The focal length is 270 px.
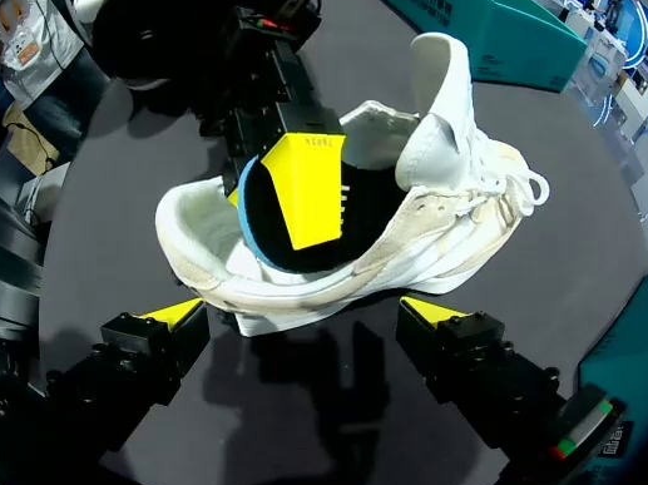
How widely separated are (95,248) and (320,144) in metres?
0.275

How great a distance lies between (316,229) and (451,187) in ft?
0.209

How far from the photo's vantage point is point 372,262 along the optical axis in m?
0.116

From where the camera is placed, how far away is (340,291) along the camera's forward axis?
0.122 metres

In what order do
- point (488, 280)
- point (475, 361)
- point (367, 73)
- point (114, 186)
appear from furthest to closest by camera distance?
point (367, 73) → point (114, 186) → point (488, 280) → point (475, 361)

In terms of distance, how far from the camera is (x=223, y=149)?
0.821 feet

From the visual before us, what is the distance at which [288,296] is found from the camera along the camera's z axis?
119 mm

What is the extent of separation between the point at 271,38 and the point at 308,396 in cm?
22.1

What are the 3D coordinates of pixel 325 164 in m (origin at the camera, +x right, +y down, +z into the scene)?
(0.001, -0.027, 0.091)

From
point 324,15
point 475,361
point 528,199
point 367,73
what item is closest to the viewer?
point 475,361

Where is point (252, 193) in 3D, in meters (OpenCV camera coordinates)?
(-0.031, -0.021, 0.112)

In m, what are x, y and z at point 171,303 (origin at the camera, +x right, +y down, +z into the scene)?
(-0.128, 0.056, 0.195)

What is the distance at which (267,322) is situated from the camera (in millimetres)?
180

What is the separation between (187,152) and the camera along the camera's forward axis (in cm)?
25.0

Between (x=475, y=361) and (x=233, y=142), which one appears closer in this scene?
(x=475, y=361)

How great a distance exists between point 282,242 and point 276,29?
0.098m

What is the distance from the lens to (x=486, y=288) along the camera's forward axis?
0.201 metres

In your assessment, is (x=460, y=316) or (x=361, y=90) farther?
(x=361, y=90)

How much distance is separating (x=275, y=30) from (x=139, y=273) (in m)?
0.227

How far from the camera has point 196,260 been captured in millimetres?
99

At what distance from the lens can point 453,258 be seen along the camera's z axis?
159 mm

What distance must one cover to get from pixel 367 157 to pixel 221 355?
17.7cm

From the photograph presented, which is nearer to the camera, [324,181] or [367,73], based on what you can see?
[324,181]
